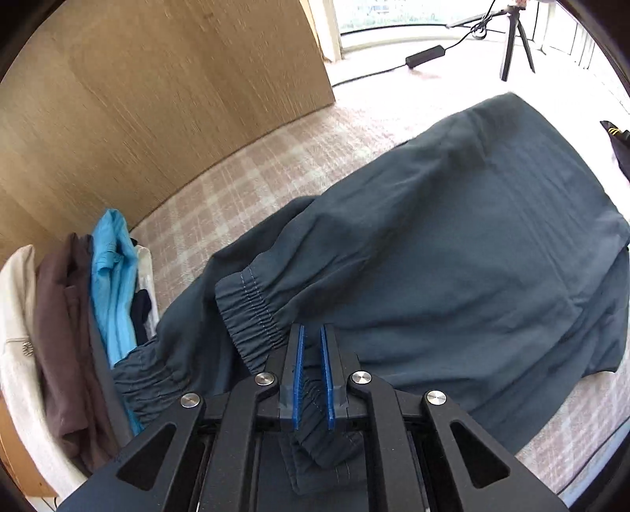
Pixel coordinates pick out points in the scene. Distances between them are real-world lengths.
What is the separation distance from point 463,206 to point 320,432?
179 mm

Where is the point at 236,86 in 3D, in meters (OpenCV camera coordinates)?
(-0.070, -0.172, 0.178)

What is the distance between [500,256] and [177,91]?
30.1cm

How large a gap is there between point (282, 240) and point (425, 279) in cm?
9.1

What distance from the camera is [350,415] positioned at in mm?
64

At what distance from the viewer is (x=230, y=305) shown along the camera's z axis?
0.127 m

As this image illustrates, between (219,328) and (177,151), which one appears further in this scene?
(177,151)

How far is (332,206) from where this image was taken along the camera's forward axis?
0.481 feet

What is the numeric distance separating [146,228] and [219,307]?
0.158m

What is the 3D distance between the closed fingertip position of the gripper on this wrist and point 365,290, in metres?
0.040

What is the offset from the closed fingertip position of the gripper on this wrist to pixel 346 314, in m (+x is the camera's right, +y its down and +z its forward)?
(0.021, -0.007, 0.008)

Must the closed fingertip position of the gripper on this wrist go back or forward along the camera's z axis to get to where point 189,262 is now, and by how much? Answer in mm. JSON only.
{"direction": "forward", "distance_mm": 51}

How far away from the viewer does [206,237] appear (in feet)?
0.609

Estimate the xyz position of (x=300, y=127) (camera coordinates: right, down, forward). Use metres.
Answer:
(-0.010, -0.135, 0.207)

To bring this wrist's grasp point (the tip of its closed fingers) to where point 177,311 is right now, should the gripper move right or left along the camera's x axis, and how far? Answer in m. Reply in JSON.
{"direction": "left", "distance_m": 0.082}

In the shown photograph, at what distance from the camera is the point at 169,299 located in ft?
0.577

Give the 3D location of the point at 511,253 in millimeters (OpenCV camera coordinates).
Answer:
(152, -11, 137)

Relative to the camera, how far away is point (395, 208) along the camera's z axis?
0.467ft

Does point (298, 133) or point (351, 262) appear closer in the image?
point (351, 262)

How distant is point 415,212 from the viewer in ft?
0.490

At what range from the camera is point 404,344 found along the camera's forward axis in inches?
5.17

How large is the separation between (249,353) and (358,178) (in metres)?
0.131

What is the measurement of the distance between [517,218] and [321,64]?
0.786 feet

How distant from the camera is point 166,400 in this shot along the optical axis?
0.120 metres
